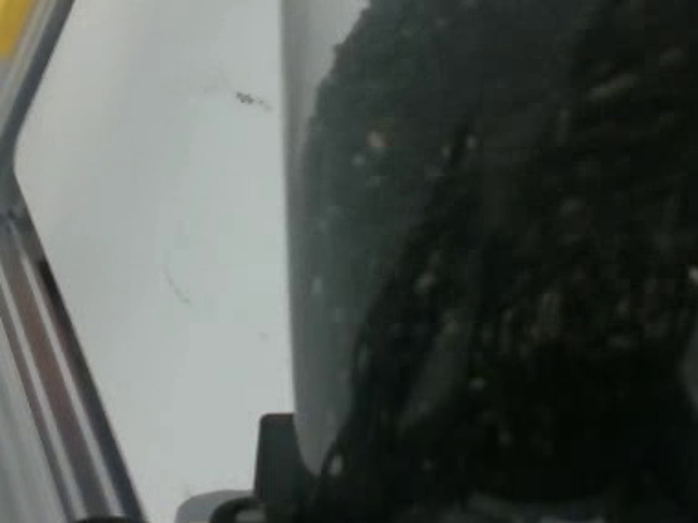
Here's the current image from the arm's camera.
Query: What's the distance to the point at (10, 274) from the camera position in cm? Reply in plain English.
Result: Along the camera's viewing axis, the point at (10, 274) is 94.6 cm out.
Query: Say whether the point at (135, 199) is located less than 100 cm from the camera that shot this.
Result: Yes
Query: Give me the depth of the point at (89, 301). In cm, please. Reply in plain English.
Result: The depth of the point at (89, 301) is 70.7 cm.
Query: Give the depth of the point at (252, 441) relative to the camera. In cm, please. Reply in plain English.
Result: The image puts the point at (252, 441) at a depth of 54.4 cm.
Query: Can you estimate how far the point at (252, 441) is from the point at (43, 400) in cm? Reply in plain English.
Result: The 3D distance between the point at (43, 400) and the point at (252, 441) comes to 35.3 cm.
